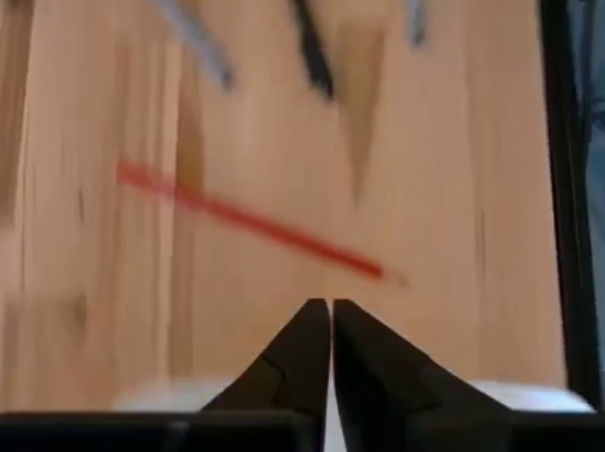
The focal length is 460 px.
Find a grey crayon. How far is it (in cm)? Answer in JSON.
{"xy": [192, 31], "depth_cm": 29.1}
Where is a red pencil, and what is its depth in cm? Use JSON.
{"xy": [135, 175], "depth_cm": 27.2}
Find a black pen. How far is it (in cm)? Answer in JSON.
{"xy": [312, 47], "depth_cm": 29.8}
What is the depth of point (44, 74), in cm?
27.6
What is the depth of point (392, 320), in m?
0.274
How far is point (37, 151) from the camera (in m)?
0.269
